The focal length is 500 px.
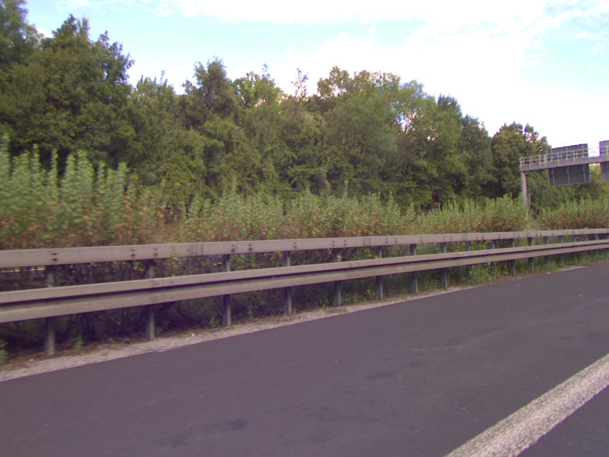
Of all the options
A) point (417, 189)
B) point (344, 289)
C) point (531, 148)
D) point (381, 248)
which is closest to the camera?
point (344, 289)

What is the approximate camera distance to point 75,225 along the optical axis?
18.6 feet

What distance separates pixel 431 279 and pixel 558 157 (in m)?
52.7

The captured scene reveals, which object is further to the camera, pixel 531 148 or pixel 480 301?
pixel 531 148

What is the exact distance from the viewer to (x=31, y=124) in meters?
23.1

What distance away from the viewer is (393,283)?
37.3 ft

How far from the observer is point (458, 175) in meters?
55.6

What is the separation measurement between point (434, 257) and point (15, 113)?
20127 millimetres

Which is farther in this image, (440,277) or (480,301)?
(440,277)

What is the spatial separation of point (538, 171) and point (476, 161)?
48.6 feet

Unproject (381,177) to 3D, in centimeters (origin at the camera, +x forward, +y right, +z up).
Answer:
(4800, 709, 459)

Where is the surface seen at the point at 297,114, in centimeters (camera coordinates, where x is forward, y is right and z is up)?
(3938, -61, 865)

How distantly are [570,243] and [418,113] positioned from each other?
33.9 meters

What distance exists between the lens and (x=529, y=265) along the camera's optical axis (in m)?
16.4

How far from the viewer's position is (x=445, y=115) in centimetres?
4935

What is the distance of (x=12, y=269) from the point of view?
18.9 ft

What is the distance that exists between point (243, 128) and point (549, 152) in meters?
37.4

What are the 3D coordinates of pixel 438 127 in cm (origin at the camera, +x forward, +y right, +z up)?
(4746, 1213, 895)

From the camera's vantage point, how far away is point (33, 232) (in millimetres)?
5584

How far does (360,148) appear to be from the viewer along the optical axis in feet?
137

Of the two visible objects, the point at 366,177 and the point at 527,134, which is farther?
the point at 527,134

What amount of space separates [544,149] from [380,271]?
66.6m

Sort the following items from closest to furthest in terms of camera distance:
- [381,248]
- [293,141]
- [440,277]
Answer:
1. [381,248]
2. [440,277]
3. [293,141]
